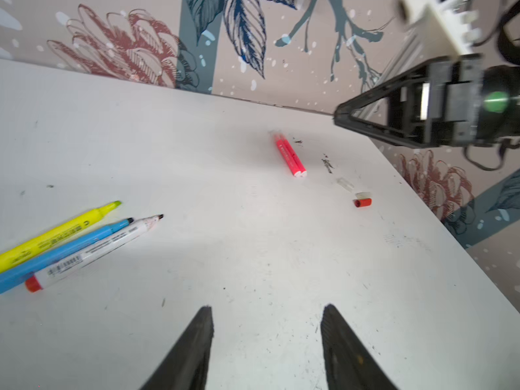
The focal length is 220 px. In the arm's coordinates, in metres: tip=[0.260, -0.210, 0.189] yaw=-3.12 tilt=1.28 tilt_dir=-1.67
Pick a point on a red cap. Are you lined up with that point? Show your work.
Red cap: at (34, 286)
Spot straight below the gripper: (192, 379)
Offset right in the image ~ -0.154 m
Offset up in the image ~ 0.054 m
Image right, in the arm's axes = (cos(yaw), sin(yaw)) = (cos(-3.12), sin(-3.12)) = (-1.000, -0.022)
Image up, in the arm's axes = (-sin(yaw), cos(yaw)) = (0.022, -1.000)
Move = offset right * image right + offset up * image up = -0.154 * (-1.000, -0.022) + 0.054 * (0.022, -1.000) = (0.155, -0.051) m
New position = tip + move = (0.260, -0.210) + (0.155, -0.051) = (0.415, -0.261) m
Distance to move = sqrt(0.155**2 + (-0.051)**2) = 0.163 m
Lined up (within 0.02 m)? 0.163 >= 0.02, so no
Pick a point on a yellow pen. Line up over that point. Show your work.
Yellow pen: at (42, 242)
Spot straight below the gripper: (192, 379)
Offset right in the image ~ -0.170 m
Offset up in the image ~ 0.093 m
Image right, in the arm's axes = (cos(yaw), sin(yaw)) = (cos(-3.12), sin(-3.12)) = (-1.000, -0.022)
Image up, in the arm's axes = (-sin(yaw), cos(yaw)) = (0.022, -1.000)
Move = offset right * image right + offset up * image up = -0.170 * (-1.000, -0.022) + 0.093 * (0.022, -1.000) = (0.172, -0.089) m
New position = tip + move = (0.260, -0.210) + (0.172, -0.089) = (0.432, -0.299) m
Distance to move = sqrt(0.172**2 + (-0.089)**2) = 0.194 m
Already lined up (within 0.02 m)? 0.194 >= 0.02, so no
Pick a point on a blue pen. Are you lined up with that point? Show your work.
Blue pen: at (3, 282)
Spot straight below the gripper: (192, 379)
Offset right in the image ~ -0.177 m
Offset up in the image ~ 0.055 m
Image right, in the arm's axes = (cos(yaw), sin(yaw)) = (cos(-3.12), sin(-3.12)) = (-1.000, -0.022)
Image up, in the arm's axes = (-sin(yaw), cos(yaw)) = (0.022, -1.000)
Move = offset right * image right + offset up * image up = -0.177 * (-1.000, -0.022) + 0.055 * (0.022, -1.000) = (0.178, -0.051) m
New position = tip + move = (0.260, -0.210) + (0.178, -0.051) = (0.438, -0.261) m
Distance to move = sqrt(0.178**2 + (-0.051)**2) = 0.185 m
Lined up (within 0.02 m)? 0.185 >= 0.02, so no
